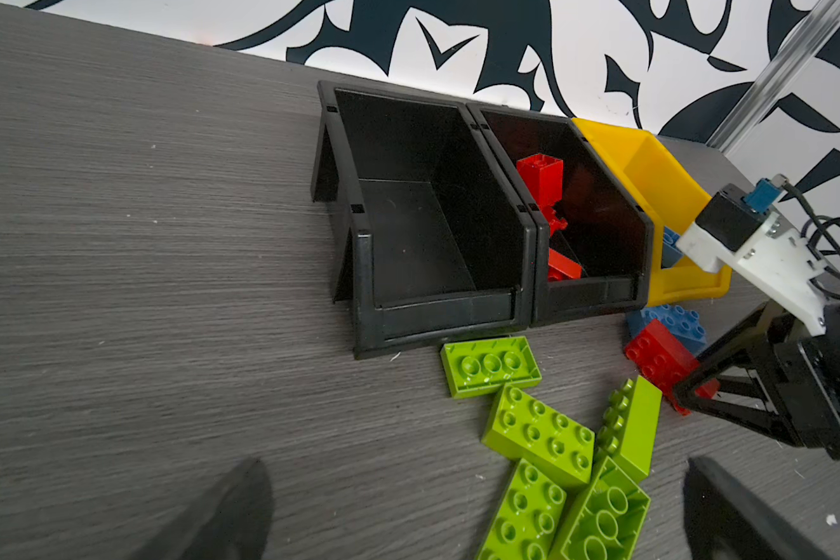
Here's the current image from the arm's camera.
1. To set a sponge in the same half of the image as the part of the yellow plastic bin at <657, 181>, should the robot put it in the left or right half?
Right
2. Is nudging the light blue lego at <679, 318> to the left in the camera frame the way to close the gap between it and the gripper?
Yes
3. Poking the light blue lego at <679, 318> so it moves toward the image's vertical centre line: right or left side?
Right
